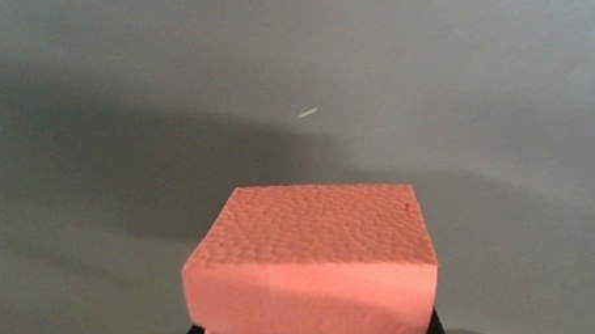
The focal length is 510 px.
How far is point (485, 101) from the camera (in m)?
0.23
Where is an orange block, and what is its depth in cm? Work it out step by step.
Position in the image: (308, 279)
Opposite edges: (189, 309), (433, 305)
Apparent size = √((433 − 189)² + (309 − 305)²) = 244 px
Actual size ≈ 5.6 cm
Distance = focal length × actual size / apparent size = 510 × 5.6 / 244 = 11.7 cm
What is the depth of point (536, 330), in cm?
26.0
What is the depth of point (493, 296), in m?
0.26
